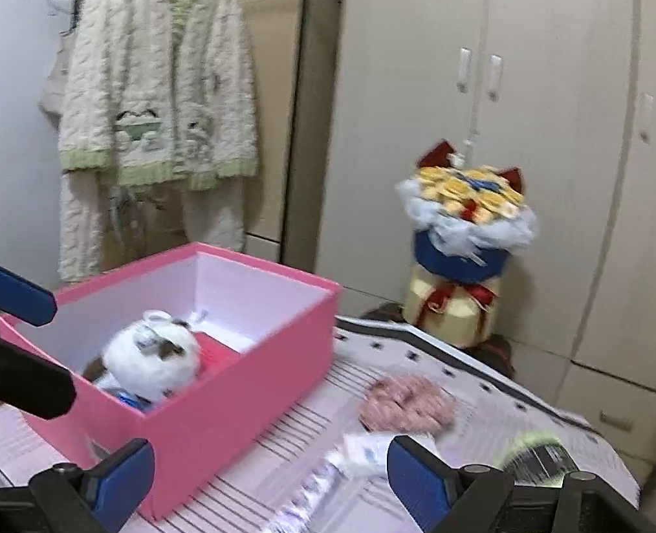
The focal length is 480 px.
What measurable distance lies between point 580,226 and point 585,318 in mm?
215

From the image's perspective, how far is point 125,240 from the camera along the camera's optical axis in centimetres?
169.3

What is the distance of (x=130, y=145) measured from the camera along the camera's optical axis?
1.104 m

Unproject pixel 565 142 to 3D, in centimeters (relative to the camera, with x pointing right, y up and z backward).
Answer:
(53.5, 29.1, -96.9)

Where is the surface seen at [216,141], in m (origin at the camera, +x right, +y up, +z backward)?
(-0.304, 0.358, -1.306)

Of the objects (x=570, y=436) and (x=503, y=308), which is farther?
(x=503, y=308)

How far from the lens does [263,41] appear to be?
4.385 ft

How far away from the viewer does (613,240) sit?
3.158ft

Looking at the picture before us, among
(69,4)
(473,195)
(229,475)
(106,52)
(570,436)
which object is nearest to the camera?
(229,475)

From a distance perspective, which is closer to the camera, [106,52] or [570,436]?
[570,436]

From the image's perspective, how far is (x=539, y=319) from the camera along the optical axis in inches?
42.64

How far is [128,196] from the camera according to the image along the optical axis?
1.686m

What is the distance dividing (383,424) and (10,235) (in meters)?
1.590

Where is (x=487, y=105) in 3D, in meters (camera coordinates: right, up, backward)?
(0.371, 0.378, -1.031)

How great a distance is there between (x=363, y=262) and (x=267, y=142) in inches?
19.09

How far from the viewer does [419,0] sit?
3.384ft

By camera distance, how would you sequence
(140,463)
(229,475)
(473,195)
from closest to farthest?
(140,463), (229,475), (473,195)

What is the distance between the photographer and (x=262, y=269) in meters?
0.563

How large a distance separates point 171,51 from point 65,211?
0.498 metres

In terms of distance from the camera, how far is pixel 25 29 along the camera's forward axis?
1264 millimetres

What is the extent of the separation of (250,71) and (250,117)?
0.142 m

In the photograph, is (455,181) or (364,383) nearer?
(364,383)

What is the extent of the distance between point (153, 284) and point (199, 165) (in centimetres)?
81.5
